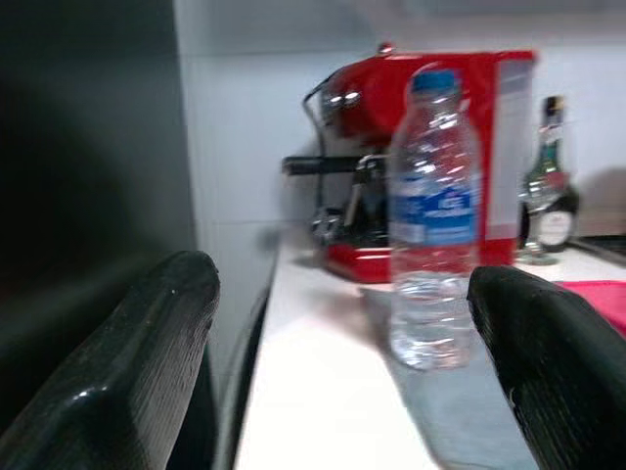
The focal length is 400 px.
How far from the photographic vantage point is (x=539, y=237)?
594mm

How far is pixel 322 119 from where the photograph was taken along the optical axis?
1.775ft

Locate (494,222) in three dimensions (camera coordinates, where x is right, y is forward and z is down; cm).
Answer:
(22.0, 48.9, -1.6)

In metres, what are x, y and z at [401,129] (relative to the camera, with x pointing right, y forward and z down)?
(0.059, 0.271, -0.072)

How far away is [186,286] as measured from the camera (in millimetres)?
77

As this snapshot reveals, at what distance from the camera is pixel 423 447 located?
0.22m

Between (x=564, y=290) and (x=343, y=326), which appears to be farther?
(x=343, y=326)

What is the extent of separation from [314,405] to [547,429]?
21.1 centimetres

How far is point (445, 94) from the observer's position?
0.26 m

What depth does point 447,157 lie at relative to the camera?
0.844 ft

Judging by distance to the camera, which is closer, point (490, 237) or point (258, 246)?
point (490, 237)

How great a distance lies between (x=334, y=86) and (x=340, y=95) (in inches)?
0.88

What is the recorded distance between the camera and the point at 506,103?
459 mm

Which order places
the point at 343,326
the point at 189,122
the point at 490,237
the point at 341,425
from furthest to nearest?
the point at 189,122 → the point at 490,237 → the point at 343,326 → the point at 341,425

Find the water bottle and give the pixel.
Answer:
(434, 221)

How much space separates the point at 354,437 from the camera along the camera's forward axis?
0.753 ft

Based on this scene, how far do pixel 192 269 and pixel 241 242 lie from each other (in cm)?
63.4

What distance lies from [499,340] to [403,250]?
195mm
